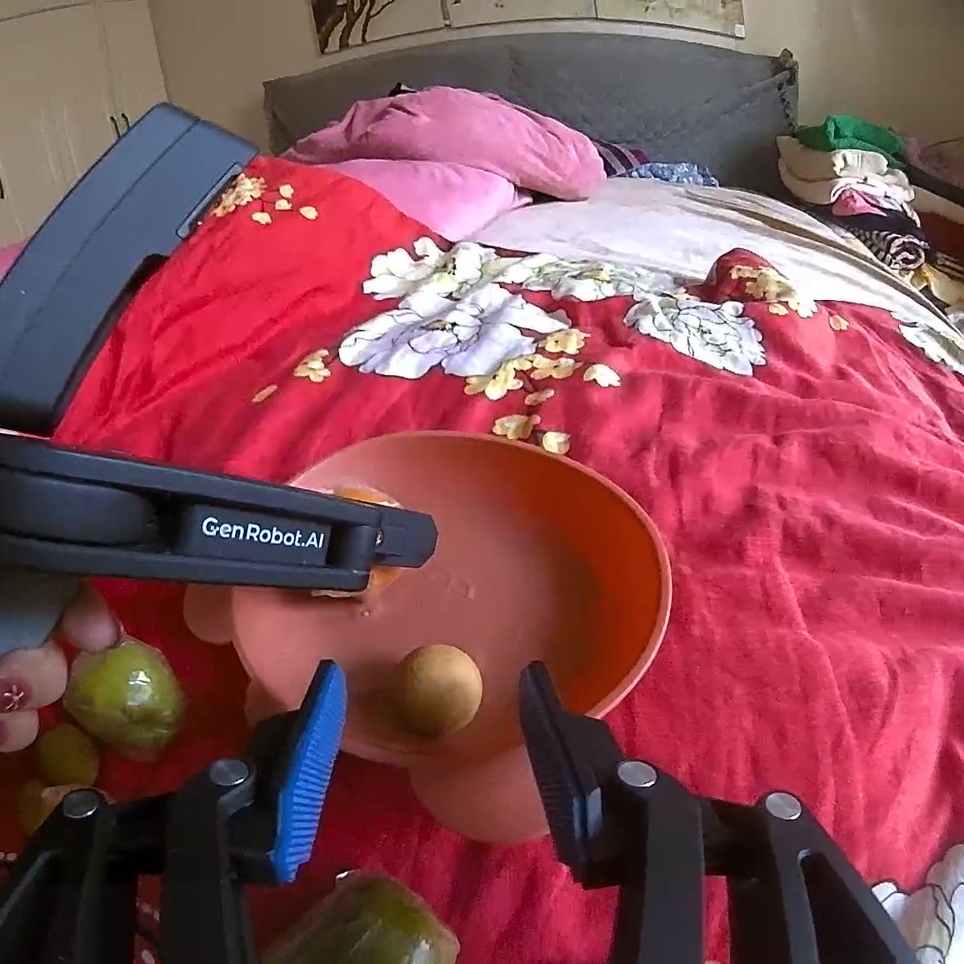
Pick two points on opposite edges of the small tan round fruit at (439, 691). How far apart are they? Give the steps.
Actual size ≈ 2.4 cm
Edges: (396, 689), (481, 693)
Size in pixels = √((481 - 396)² + (693 - 689)²) = 85 px
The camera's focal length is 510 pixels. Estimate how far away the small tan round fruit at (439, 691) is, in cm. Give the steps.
Depth = focal length × actual size / size in pixels = 510 × 2.4 / 85 = 14.4 cm
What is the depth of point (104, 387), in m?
0.32
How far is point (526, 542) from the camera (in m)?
0.19
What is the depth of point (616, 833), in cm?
6.6
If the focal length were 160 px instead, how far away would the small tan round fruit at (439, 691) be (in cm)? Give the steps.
Depth = focal length × actual size / size in pixels = 160 × 2.4 / 85 = 4.5 cm
